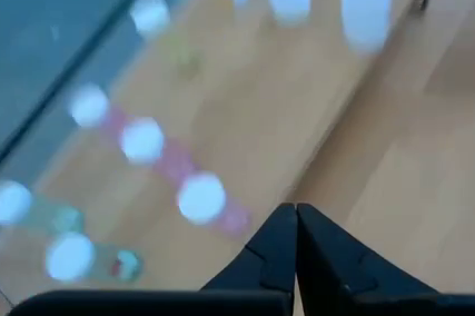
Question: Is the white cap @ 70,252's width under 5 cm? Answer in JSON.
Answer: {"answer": true}

